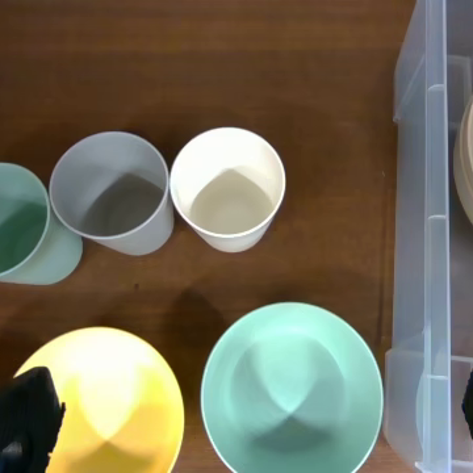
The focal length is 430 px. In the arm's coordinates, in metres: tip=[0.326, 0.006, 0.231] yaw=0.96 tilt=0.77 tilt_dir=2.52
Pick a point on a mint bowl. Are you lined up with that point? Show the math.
Mint bowl: pixel (292, 386)
Going straight down, the gripper lands at: (260, 380)
Offset right in the picture ≈ 0.024 m
Offset up in the picture ≈ -0.004 m
Picture right, in the arm's axes = (cos(yaw), sin(yaw)) = (cos(0.96), sin(0.96)) = (0.574, 0.819)
Picture up, in the arm's axes = (-sin(yaw), cos(yaw)) = (-0.819, 0.574)
Move = offset right * picture right + offset up * picture up = 0.024 * (0.574, 0.819) + (-0.004) * (-0.819, 0.574) = (0.017, 0.017) m
Goal = tip + move = (0.326, 0.006) + (0.017, 0.017) = (0.343, 0.023) m
Distance to move = sqrt(0.017^2 + 0.017^2) = 0.024 m
Lined up (within 0.02 m)? 0.024 >= 0.02, so no
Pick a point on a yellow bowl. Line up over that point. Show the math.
Yellow bowl: pixel (101, 402)
Going straight down, the gripper lands at: (260, 380)
Offset right in the picture ≈ -0.119 m
Offset up in the picture ≈ -0.017 m
Picture right, in the arm's axes = (cos(yaw), sin(yaw)) = (cos(0.96), sin(0.96)) = (0.574, 0.819)
Picture up, in the arm's axes = (-sin(yaw), cos(yaw)) = (-0.819, 0.574)
Move = offset right * picture right + offset up * picture up = -0.119 * (0.574, 0.819) + (-0.017) * (-0.819, 0.574) = (-0.054, -0.107) m
Goal = tip + move = (0.326, 0.006) + (-0.054, -0.107) = (0.272, -0.101) m
Distance to move = sqrt((-0.054)^2 + (-0.107)^2) = 0.120 m
Lined up to begin with (within 0.02 m)? 0.120 >= 0.02, so no
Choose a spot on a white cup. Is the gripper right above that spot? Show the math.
White cup: pixel (226, 188)
Going straight down, the gripper lands at: (260, 380)
Offset right in the picture ≈ -0.032 m
Offset up in the picture ≈ 0.152 m
Picture right, in the arm's axes = (cos(yaw), sin(yaw)) = (cos(0.96), sin(0.96)) = (0.574, 0.819)
Picture up, in the arm's axes = (-sin(yaw), cos(yaw)) = (-0.819, 0.574)
Move = offset right * picture right + offset up * picture up = -0.032 * (0.574, 0.819) + 0.152 * (-0.819, 0.574) = (-0.143, 0.061) m
Goal = tip + move = (0.326, 0.006) + (-0.143, 0.061) = (0.183, 0.067) m
Distance to move = sqrt((-0.143)^2 + 0.061^2) = 0.155 m
Lined up (within 0.02 m)? 0.155 >= 0.02, so no
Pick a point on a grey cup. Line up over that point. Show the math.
Grey cup: pixel (114, 191)
Going straight down, the gripper lands at: (260, 380)
Offset right in the picture ≈ -0.122 m
Offset up in the picture ≈ 0.144 m
Picture right, in the arm's axes = (cos(yaw), sin(yaw)) = (cos(0.96), sin(0.96)) = (0.574, 0.819)
Picture up, in the arm's axes = (-sin(yaw), cos(yaw)) = (-0.819, 0.574)
Move = offset right * picture right + offset up * picture up = -0.122 * (0.574, 0.819) + 0.144 * (-0.819, 0.574) = (-0.188, -0.017) m
Goal = tip + move = (0.326, 0.006) + (-0.188, -0.017) = (0.138, -0.011) m
Distance to move = sqrt((-0.188)^2 + (-0.017)^2) = 0.189 m
Lined up to begin with (within 0.02 m)? 0.189 >= 0.02, so no
